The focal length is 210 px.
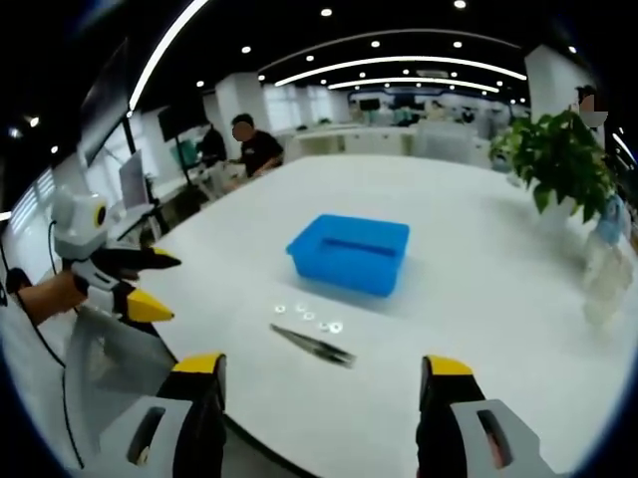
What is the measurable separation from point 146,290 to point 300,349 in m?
0.439

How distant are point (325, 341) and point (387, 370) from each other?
85 mm

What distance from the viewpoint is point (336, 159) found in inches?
40.18

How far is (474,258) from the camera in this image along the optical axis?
31.3 centimetres

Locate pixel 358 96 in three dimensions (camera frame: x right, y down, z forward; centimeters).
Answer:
(97.2, -419.3, 445.4)

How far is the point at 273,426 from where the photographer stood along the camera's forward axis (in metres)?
0.162

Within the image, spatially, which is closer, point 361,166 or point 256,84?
point 361,166

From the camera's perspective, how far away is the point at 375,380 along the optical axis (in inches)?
7.63

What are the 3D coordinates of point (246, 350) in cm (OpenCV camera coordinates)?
(-10.0, 12.9, 24.6)

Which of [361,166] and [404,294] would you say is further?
[361,166]

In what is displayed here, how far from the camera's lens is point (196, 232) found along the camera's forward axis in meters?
0.592

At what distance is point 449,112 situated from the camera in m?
3.418

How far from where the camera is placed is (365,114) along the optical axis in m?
4.164

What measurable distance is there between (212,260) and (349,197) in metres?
0.402

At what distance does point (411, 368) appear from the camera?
0.641ft

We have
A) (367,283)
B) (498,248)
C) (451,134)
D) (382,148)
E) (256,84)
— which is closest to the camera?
(367,283)

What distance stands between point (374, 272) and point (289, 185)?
0.610 metres
